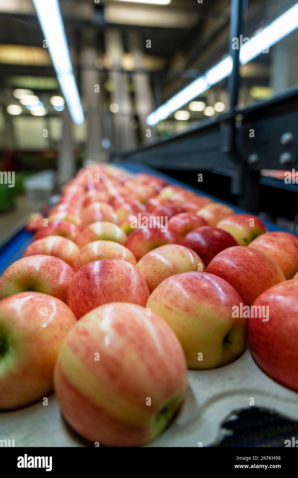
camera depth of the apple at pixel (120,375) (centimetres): 19.8
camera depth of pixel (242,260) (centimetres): 26.0
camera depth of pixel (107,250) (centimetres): 28.9
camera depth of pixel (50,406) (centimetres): 22.0
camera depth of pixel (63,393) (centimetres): 20.4
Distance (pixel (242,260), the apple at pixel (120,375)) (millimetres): 116
